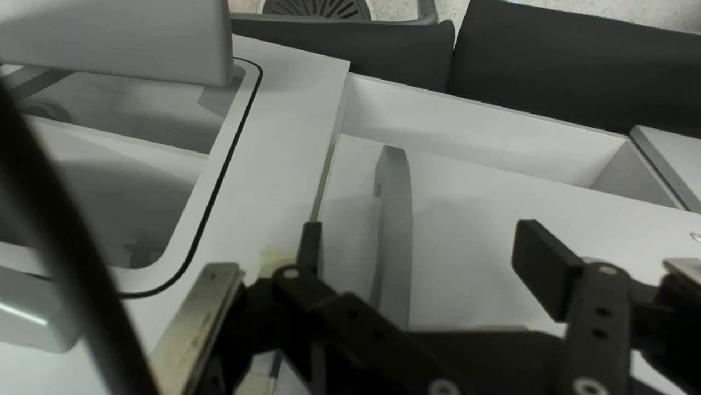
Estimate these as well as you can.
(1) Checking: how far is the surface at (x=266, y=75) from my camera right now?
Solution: Around 11.8 inches
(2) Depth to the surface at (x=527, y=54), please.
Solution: Around 14.4 inches
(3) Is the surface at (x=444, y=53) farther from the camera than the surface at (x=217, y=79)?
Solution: Yes
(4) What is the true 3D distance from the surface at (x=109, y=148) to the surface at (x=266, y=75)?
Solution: Around 4.8 inches
